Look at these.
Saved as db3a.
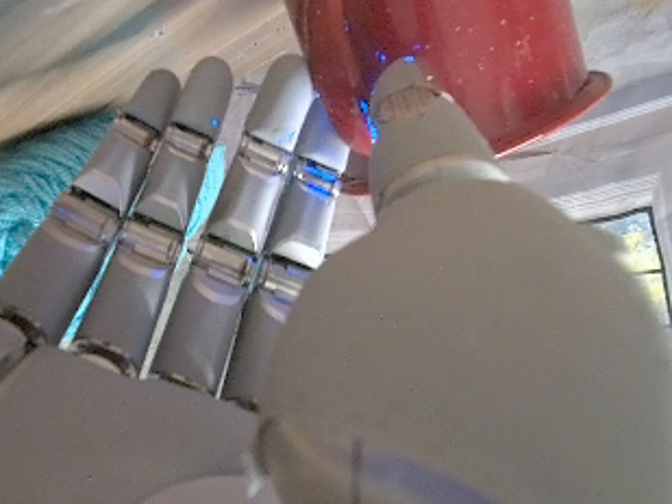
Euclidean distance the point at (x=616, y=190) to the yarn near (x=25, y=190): 58.3 centimeters.
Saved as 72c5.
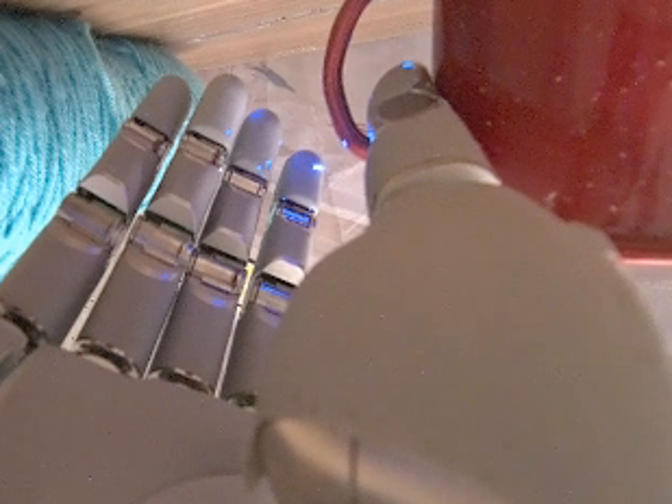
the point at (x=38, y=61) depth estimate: 15.8 centimeters.
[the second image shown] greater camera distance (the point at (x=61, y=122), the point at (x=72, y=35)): The point at (x=72, y=35).
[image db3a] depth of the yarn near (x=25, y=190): 18.8 centimeters.
